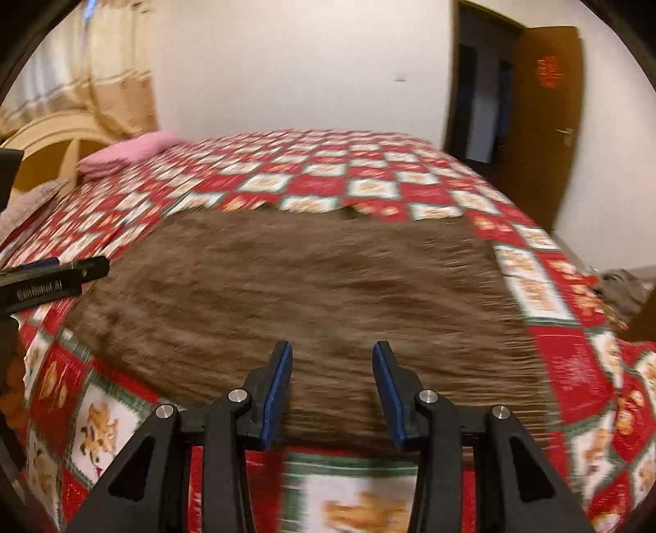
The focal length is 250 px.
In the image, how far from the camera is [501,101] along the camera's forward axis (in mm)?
2414

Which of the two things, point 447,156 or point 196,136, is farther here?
point 196,136

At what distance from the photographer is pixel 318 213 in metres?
0.326

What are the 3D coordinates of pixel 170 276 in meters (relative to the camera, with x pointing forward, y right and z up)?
(0.212, -0.156, 0.005)

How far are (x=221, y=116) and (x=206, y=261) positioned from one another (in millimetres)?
2069

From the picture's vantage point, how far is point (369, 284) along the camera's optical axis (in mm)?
206

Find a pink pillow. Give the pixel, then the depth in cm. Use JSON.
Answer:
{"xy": [131, 154], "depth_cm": 82.0}

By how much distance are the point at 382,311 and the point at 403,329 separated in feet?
0.073

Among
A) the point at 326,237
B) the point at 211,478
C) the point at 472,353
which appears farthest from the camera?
the point at 326,237

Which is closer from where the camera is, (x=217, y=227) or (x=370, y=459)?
(x=370, y=459)

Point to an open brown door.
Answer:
(545,119)

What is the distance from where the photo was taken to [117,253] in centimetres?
25.5

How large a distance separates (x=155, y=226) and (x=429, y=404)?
355 millimetres

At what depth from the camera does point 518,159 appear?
1.693 metres

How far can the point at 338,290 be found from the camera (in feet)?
0.659

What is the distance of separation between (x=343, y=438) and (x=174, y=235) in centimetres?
28.6

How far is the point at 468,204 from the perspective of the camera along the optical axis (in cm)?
37.3

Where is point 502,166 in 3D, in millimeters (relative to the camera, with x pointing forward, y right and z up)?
(1979, 1795, 1203)

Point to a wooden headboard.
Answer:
[49,144]

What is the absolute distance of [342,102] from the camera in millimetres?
1654
